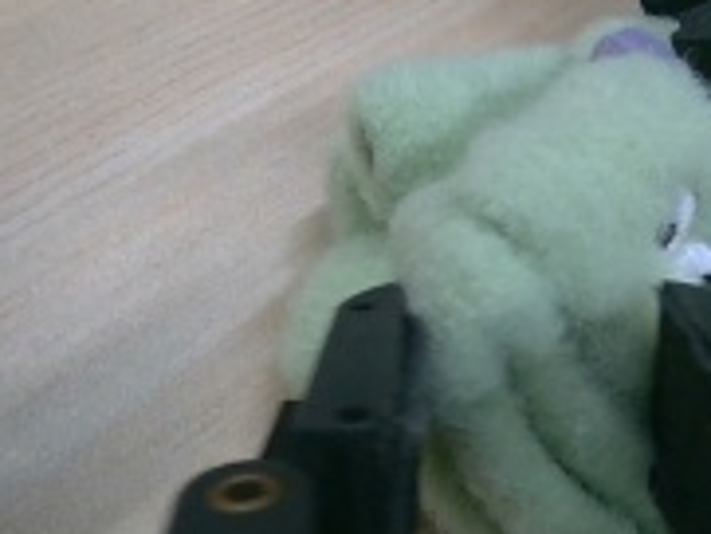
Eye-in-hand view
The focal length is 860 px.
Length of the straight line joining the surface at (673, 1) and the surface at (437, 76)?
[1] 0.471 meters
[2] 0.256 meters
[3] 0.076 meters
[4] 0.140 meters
[3]
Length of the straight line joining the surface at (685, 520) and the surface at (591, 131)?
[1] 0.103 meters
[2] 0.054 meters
[2]
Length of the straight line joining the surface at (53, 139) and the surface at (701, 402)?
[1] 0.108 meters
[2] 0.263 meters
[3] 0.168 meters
[1]
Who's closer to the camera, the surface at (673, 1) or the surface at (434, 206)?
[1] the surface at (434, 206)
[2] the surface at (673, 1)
[1]
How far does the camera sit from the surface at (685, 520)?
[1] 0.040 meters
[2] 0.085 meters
[2]
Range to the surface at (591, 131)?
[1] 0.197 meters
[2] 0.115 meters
[2]
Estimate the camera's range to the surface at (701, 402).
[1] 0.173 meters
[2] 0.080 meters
[2]
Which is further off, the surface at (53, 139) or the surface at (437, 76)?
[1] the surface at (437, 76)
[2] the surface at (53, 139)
[2]
